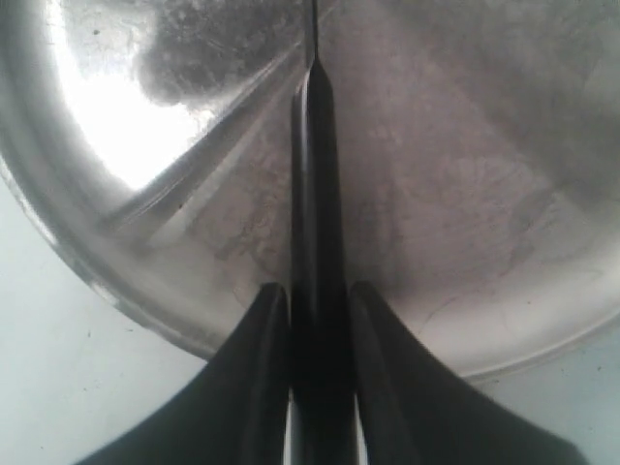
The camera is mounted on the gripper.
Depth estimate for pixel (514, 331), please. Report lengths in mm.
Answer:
142 mm
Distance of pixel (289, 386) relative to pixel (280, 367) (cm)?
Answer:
0.6 cm
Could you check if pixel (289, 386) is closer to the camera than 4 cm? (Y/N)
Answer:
N
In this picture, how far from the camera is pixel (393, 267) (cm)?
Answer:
14.6 cm
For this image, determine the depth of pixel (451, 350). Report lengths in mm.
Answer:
143 mm
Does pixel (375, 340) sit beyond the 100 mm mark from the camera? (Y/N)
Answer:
N
